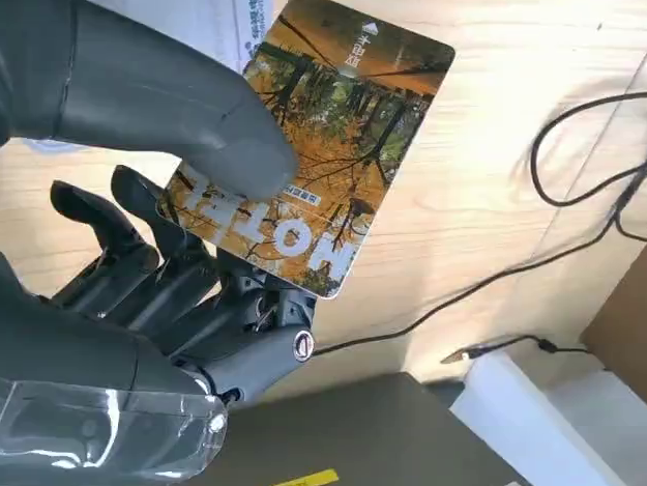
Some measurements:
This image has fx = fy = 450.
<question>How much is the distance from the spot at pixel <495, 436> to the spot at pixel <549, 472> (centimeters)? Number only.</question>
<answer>6.8</answer>
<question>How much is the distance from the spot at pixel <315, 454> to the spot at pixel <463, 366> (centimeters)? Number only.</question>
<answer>26.1</answer>
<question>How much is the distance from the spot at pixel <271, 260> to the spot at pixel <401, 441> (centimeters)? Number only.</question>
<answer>34.2</answer>
